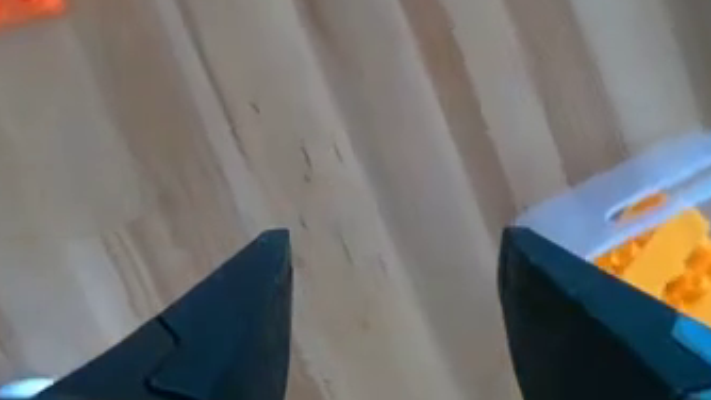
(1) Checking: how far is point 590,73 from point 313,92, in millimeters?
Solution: 129 mm.
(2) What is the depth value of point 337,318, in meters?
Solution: 0.326 m.
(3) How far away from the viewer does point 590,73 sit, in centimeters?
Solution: 32.0 cm.
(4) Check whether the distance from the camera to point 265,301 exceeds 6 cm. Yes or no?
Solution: Yes.
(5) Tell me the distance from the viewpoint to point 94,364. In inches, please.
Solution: 2.6 in.
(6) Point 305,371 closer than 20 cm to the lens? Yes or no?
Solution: No.
